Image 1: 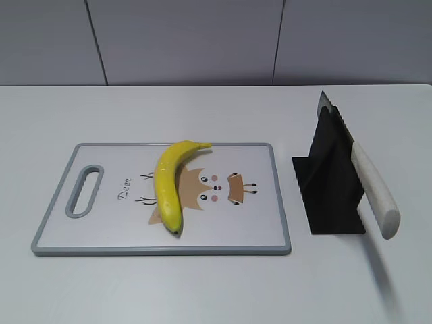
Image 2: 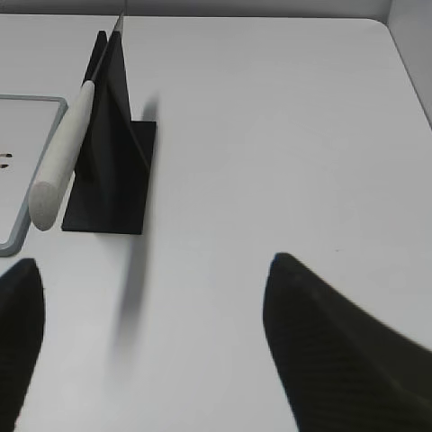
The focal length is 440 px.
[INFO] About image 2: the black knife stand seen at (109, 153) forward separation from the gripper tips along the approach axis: 278 mm
